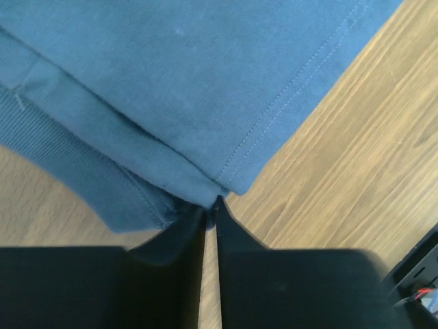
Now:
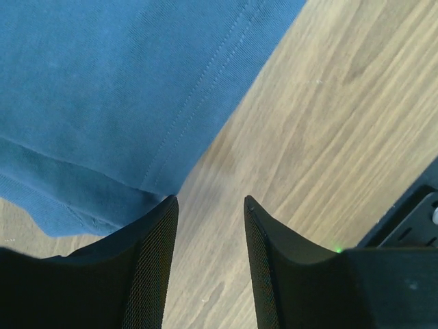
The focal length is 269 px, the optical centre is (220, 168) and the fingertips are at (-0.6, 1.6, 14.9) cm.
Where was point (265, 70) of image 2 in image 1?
[372, 129]
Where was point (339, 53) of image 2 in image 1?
[418, 124]
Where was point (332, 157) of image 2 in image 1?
[389, 202]
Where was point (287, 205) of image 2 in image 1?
[348, 240]
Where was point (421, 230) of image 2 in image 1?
[430, 270]
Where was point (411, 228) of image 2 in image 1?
[424, 267]
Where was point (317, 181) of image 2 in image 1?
[374, 221]
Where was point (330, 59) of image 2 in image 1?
[411, 128]
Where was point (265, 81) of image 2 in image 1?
[369, 137]
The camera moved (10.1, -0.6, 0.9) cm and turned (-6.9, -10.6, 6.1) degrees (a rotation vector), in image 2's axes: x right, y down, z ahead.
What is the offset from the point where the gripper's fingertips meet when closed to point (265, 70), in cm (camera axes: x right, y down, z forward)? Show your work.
Match in image 1: (372, 129)
Lens distortion: small
With the camera's turn undone = (372, 129) rotated by (6.9, 10.6, -6.1) degrees = (445, 65)
Disparity in x = 445 − 265 = 180 px
Pixels from centre = 445 − 220 = 225 px
Depth = (focal length × move right − pixels from centre × move ahead) / disparity = (269 × 10.1 − 225 × 0.9) / 180 = (2716.9 − 202.5) / 180 = 2514.4 / 180 = 14.0 cm
Right of the camera = (x − centre x) × depth / focal length = (265 − 220) × 14.0 / 269 = 2.3 cm
Down from the camera = (y − centre y) × depth / focal length = (70 − 168) × 14.0 / 269 = -5.1 cm
Offset = (right, down, depth) − fingertips = (2.3, -5.1, 14.0) − (-0.6, 1.6, 14.9) = (2.9, -6.7, -0.9) cm
Between the fingers? no
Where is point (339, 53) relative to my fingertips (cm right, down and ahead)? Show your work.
Match in image 1: (418, 124)
Lens distortion: small
With the camera's turn undone = (418, 124) rotated by (6.9, 10.6, -6.1) degrees = (508, 50)
Disparity in x = 508 − 339 = 169 px
Pixels from centre = 508 − 220 = 288 px
Depth = (focal length × move right − pixels from centre × move ahead) / disparity = (269 × 10.1 − 288 × 0.9) / 169 = (2716.9 − 259.2) / 169 = 2457.7 / 169 = 14.5 cm
Right of the camera = (x − centre x) × depth / focal length = (339 − 220) × 14.5 / 269 = 6.4 cm
Down from the camera = (y − centre y) × depth / focal length = (53 − 168) × 14.5 / 269 = -6.2 cm
Offset = (right, down, depth) − fingertips = (6.4, -6.2, 14.5) − (-0.6, 1.6, 14.9) = (7.0, -7.8, -0.4) cm
Between the fingers? no
